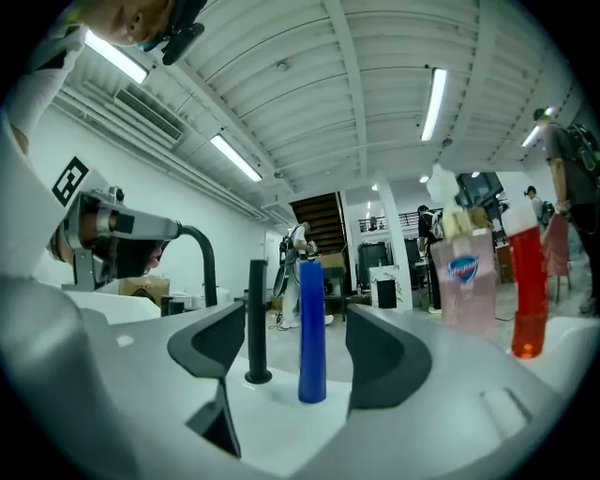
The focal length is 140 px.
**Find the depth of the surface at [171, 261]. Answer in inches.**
about 76 in

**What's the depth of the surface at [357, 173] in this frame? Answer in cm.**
about 285 cm

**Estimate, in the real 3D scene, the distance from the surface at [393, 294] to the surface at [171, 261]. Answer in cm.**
about 356 cm

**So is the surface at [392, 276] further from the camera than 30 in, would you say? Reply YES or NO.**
YES

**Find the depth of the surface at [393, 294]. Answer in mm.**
about 1714 mm

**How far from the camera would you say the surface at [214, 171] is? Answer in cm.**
about 255 cm

